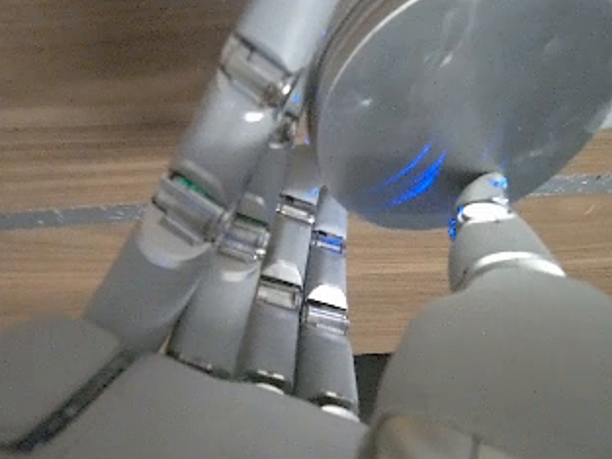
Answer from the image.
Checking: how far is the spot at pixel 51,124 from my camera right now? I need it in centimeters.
20.7 centimeters
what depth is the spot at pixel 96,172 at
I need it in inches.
8.9 inches
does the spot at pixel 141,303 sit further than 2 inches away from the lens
yes
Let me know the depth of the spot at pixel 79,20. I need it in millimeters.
181 millimeters
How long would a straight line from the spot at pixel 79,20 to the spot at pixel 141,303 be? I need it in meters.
0.150 meters
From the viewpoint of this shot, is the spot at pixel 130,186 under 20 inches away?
yes
